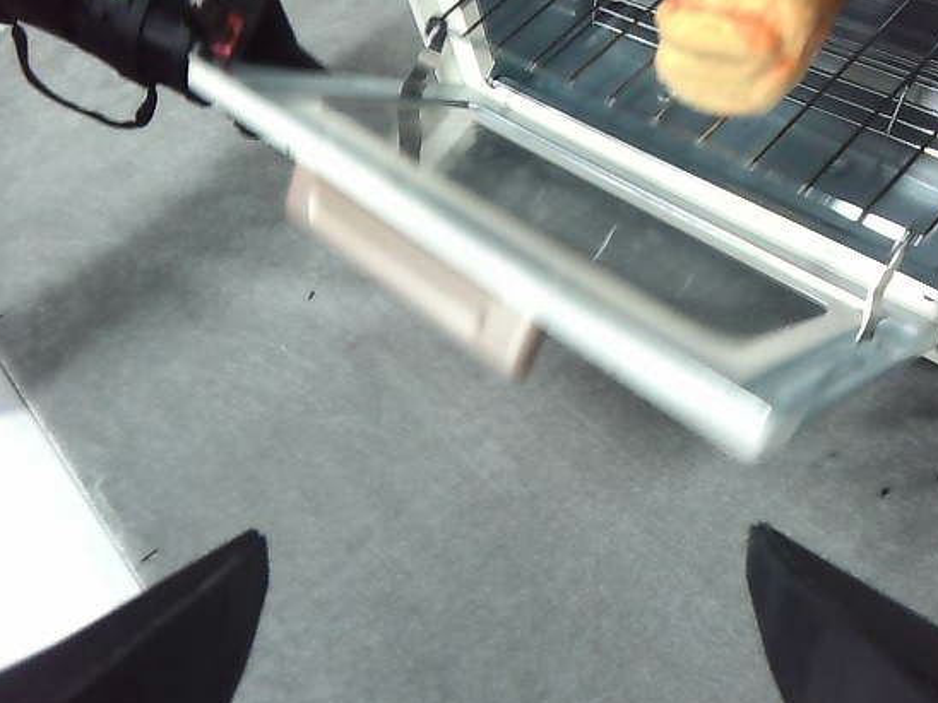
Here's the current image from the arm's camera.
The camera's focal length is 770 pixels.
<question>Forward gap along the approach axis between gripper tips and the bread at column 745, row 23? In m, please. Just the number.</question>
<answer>0.205</answer>
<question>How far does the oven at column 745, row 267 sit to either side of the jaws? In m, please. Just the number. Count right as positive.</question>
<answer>+0.118</answer>
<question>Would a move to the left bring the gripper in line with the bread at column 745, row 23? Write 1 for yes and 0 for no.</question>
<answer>0</answer>
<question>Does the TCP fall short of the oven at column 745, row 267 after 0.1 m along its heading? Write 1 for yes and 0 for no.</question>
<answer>1</answer>
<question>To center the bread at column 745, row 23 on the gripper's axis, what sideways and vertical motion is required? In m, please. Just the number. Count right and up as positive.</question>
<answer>+0.086, +0.087</answer>
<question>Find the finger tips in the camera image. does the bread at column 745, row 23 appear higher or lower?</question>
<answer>higher</answer>
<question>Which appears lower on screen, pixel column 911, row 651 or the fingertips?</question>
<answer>pixel column 911, row 651</answer>
